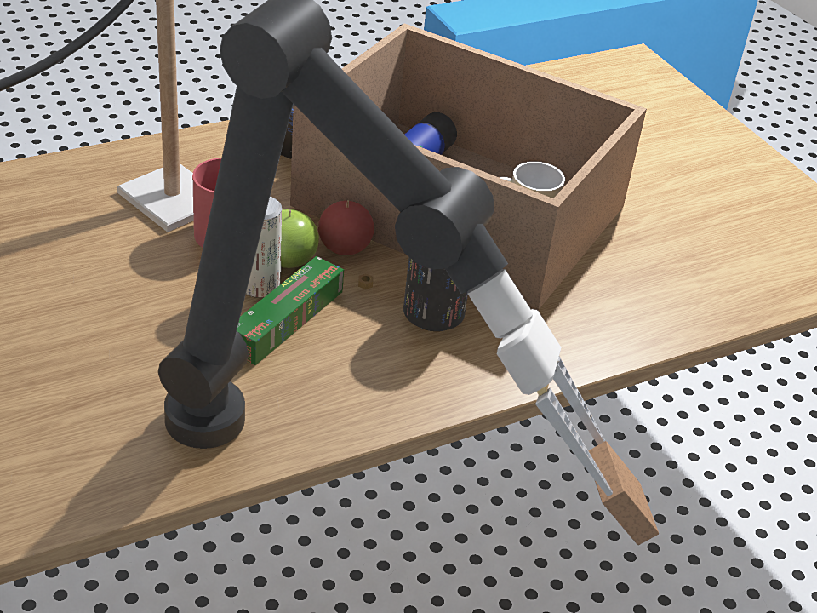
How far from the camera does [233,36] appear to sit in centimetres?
110.2

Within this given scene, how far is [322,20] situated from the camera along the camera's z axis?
1.136 meters

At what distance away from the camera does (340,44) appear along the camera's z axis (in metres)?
3.703

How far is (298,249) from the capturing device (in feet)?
5.522

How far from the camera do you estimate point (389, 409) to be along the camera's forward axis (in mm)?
1534

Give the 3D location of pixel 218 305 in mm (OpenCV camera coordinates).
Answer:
(-199, -1, 1329)

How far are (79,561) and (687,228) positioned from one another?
117.5 centimetres

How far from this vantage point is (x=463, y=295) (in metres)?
1.625

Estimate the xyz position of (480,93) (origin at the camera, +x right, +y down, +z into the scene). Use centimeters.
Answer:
(10.9, -32.2, 191.9)

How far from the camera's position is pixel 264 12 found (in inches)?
43.51

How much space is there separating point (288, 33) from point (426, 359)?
60.8cm

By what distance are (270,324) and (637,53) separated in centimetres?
104.3

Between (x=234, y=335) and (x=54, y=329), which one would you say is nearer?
(x=234, y=335)

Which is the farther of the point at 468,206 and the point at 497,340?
the point at 497,340

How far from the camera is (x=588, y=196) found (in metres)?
1.706

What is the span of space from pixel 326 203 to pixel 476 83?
0.311 metres

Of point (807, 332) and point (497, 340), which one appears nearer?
point (497, 340)

